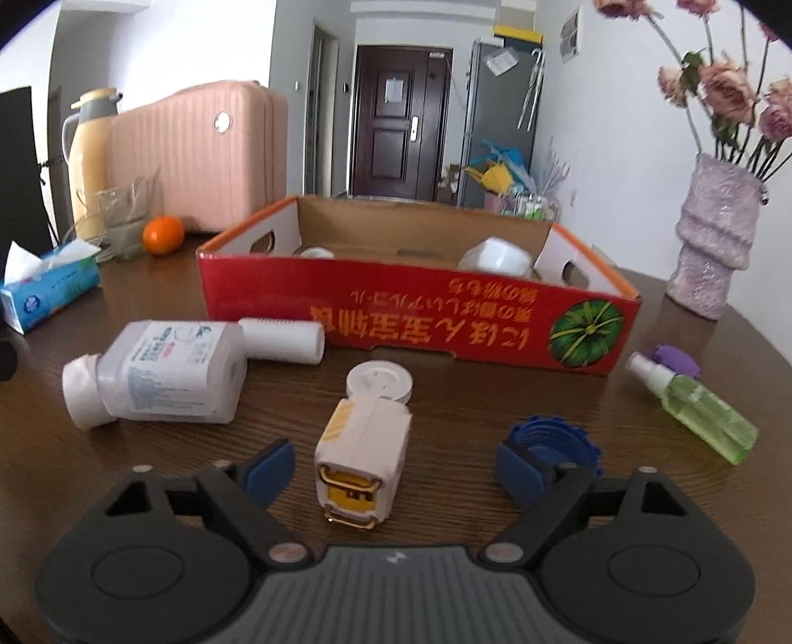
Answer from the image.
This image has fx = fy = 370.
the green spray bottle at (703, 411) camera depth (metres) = 0.20
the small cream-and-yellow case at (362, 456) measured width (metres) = 0.04
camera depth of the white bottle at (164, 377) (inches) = 7
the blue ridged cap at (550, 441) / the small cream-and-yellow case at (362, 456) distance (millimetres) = 107
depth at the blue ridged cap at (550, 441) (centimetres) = 19
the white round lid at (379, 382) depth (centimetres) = 23
